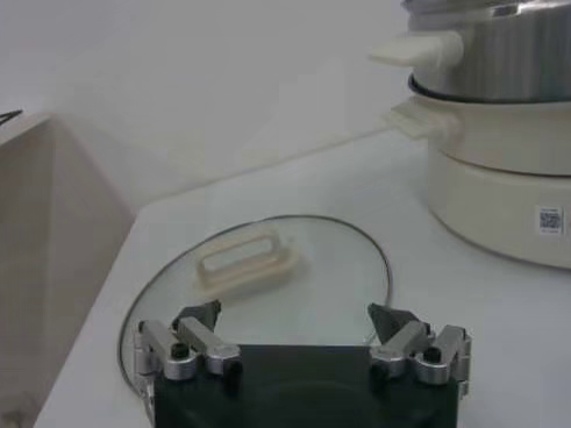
What's the camera depth reading for pixel (99,132)? Use a full sentence.
Pixel (99,132) has a depth from the camera of 63.2cm.

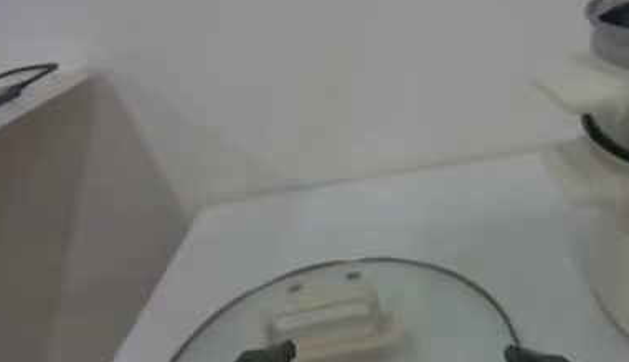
What's the camera depth reading for pixel (626,106)? Use a full sentence.
Pixel (626,106) has a depth from the camera of 27.3cm.

